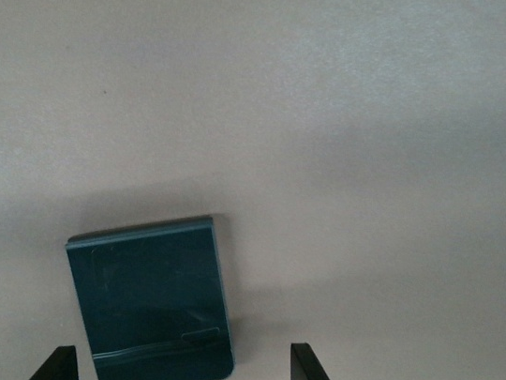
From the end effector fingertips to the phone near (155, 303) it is 0.025 meters.
